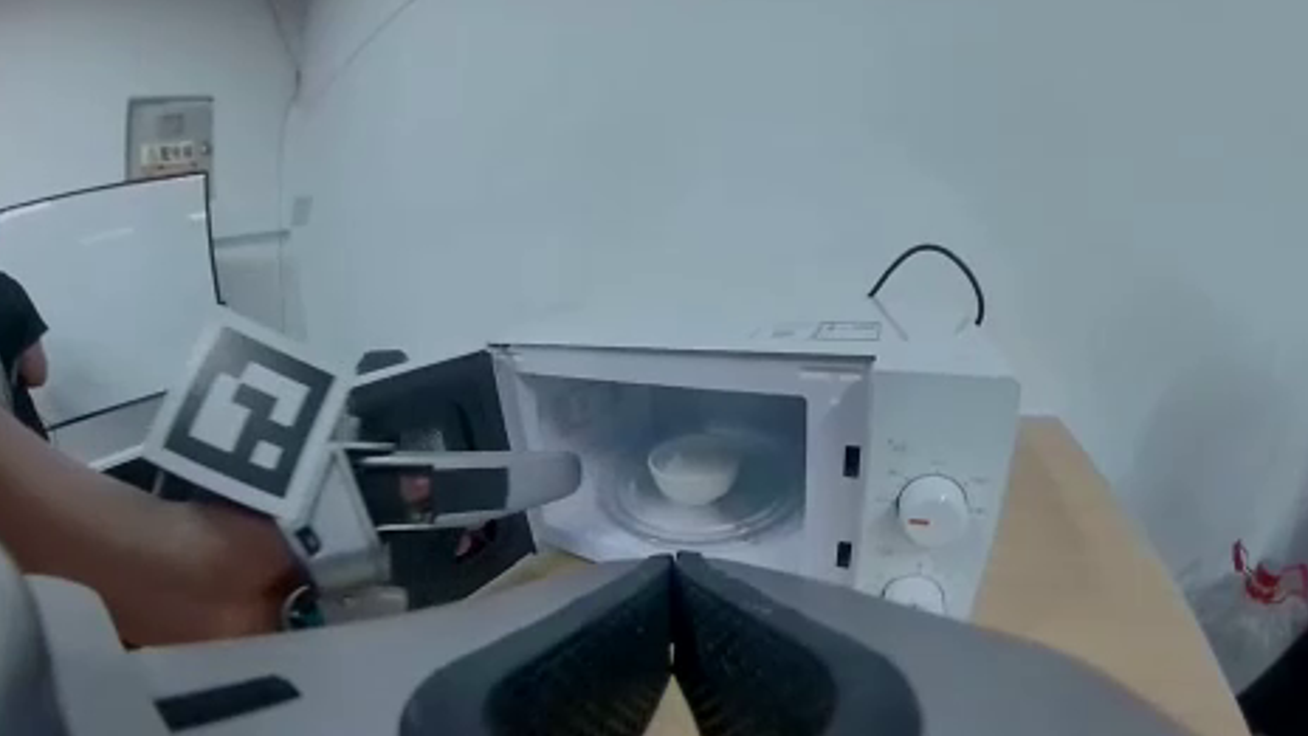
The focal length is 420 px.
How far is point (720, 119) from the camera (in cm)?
77.7
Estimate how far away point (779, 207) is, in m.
0.769
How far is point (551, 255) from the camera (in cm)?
102.7
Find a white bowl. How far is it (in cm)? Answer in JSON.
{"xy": [694, 463], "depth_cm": 41.4}
